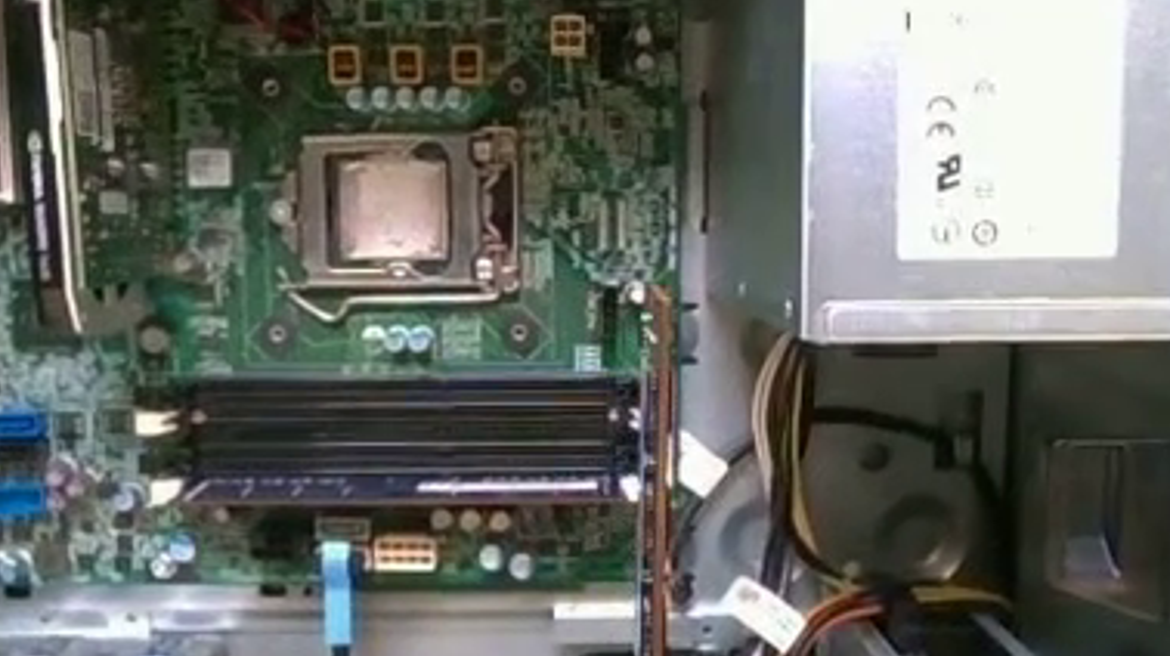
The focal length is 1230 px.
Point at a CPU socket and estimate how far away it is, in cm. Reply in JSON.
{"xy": [407, 218], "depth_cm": 37.1}
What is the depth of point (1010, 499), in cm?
39.7
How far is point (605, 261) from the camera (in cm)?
37.9
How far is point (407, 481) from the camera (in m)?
0.37
